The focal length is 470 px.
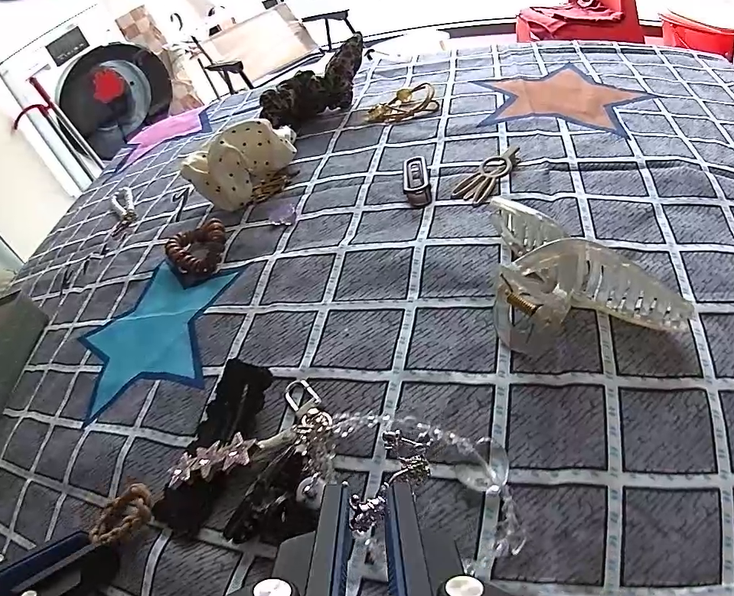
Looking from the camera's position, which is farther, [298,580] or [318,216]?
[318,216]

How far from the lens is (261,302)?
9.71 inches

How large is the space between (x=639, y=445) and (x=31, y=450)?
1.055 feet

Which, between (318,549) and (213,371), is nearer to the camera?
(318,549)

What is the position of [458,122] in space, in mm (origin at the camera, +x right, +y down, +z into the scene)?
(66, -130, 326)

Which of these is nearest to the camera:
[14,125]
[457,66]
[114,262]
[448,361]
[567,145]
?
[448,361]

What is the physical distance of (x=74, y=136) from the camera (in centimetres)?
110.8

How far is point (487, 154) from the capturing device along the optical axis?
0.946 feet

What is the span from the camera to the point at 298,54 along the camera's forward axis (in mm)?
1623

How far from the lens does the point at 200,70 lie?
5.758 feet

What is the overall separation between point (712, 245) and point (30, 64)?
1.882m

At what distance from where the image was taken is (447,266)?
0.222 metres

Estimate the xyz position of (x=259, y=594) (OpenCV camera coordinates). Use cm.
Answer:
(-1.9, 5.0, 6.7)

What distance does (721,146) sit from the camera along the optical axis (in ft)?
0.792

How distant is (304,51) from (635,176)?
66.74 inches

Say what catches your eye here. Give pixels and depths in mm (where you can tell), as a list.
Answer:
- dark scrunchie (311, 89): 375 mm
- clear bead chain (437, 449)

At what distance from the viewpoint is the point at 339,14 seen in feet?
4.809

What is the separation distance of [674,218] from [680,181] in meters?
0.036
